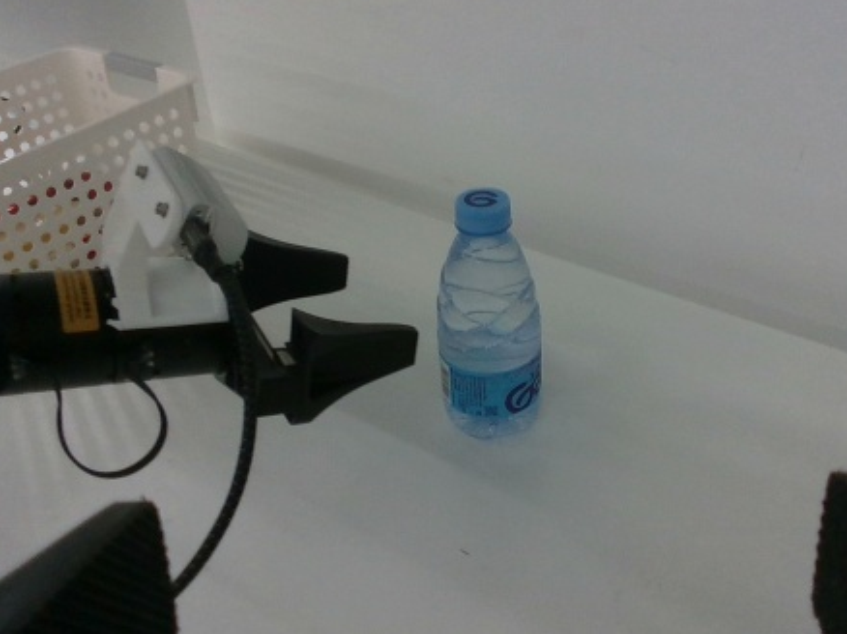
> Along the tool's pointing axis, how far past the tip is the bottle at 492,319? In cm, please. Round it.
40 centimetres from the fingertips.
